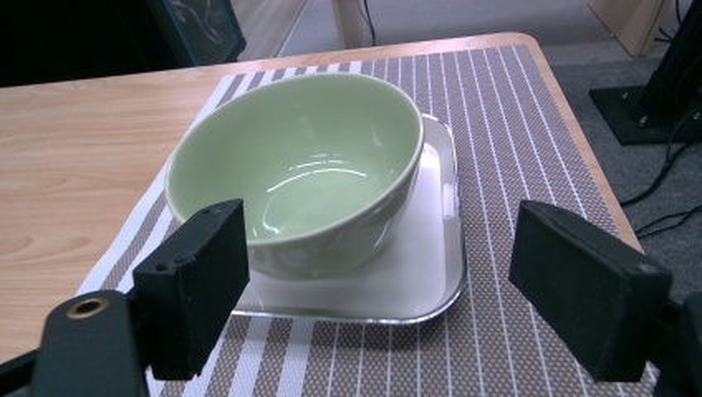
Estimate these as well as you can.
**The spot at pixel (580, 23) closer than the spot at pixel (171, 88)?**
no

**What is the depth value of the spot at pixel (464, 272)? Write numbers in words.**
seventeen centimetres

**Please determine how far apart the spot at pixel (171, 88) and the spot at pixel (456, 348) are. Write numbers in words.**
thirty-eight centimetres

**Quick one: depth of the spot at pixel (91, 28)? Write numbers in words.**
one hundred sixteen centimetres

